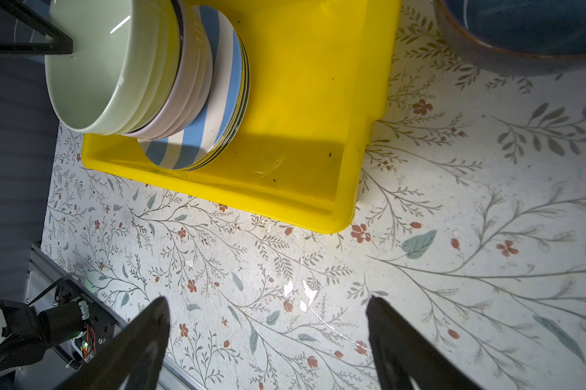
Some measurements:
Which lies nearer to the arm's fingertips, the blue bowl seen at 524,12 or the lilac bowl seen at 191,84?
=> lilac bowl
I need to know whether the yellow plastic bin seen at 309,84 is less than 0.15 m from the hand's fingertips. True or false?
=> false
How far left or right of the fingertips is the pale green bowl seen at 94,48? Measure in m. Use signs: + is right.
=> -0.189
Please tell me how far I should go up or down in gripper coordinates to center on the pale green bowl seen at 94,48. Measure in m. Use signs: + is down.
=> -0.092
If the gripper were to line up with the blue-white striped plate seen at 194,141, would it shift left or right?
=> left
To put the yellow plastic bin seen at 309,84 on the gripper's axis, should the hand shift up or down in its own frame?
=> up
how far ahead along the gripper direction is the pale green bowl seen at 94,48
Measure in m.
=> 0.228
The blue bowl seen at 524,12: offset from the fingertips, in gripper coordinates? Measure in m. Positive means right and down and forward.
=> (0.204, -0.115, 0.155)
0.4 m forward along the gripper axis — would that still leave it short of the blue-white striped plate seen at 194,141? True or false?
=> false
